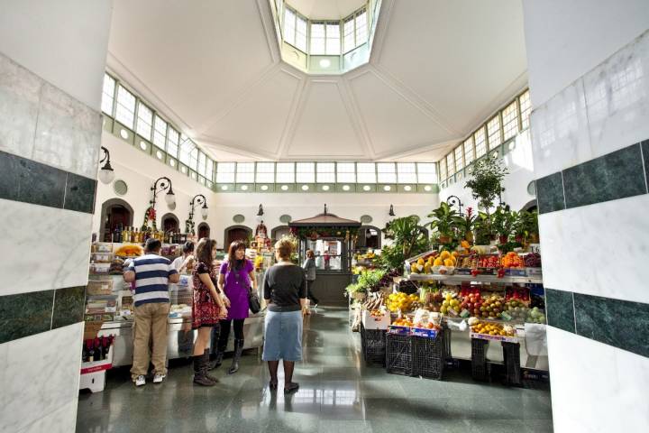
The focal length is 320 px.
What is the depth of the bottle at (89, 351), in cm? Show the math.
Endpoints: (90, 339), (88, 361)
Real span ≈ 23.4 cm
Span in pixels = √((90 - 88)² + (361 - 339)²) = 22 px
Depth = focal length · real span / span in pixels = 320 · 23.4 / 22 = 340.4 cm
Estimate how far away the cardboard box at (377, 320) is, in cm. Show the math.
Endpoints: (361, 319), (390, 321)
Real span ≈ 39.2 cm
Span in pixels = √((390 - 361)² + (321 - 319)²) = 29 px
Depth = focal length · real span / span in pixels = 320 · 39.2 / 29 = 432.6 cm
